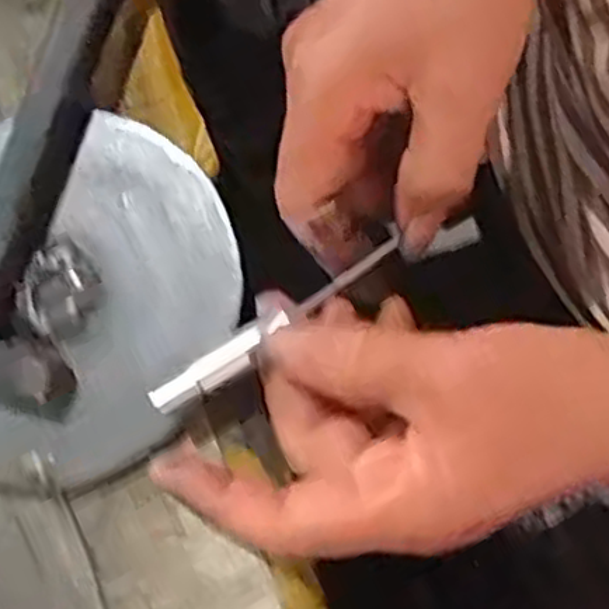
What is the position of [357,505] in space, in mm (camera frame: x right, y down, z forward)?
(17, 59, 270)

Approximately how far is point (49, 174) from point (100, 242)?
0.097ft

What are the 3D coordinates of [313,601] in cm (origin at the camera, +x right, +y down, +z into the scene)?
(0.5, 9.8, 30.7)

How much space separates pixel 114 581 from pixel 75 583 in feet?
0.042

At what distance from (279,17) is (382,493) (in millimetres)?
279

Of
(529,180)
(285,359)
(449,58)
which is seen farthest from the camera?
(529,180)

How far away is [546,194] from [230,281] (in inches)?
6.43

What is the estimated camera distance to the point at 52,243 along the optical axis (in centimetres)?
31.7

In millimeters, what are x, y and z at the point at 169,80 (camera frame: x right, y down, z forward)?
(-51, -85, 333)

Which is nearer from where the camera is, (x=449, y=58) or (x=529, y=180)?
(x=449, y=58)

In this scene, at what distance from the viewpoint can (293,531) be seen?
27.3cm

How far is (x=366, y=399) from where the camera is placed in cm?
27.5

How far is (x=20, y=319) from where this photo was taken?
12.32 inches

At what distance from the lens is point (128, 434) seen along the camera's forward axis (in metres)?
0.309

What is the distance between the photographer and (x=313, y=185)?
28.2 centimetres

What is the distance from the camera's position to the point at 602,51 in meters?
0.282

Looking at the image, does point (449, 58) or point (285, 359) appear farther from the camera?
point (285, 359)

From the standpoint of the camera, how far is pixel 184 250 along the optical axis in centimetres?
31.8

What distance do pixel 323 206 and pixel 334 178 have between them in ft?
0.033

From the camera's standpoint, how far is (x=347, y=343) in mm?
278

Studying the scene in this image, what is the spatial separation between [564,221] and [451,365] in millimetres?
158

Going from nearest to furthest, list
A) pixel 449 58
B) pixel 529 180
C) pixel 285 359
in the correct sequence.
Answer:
pixel 449 58 < pixel 285 359 < pixel 529 180
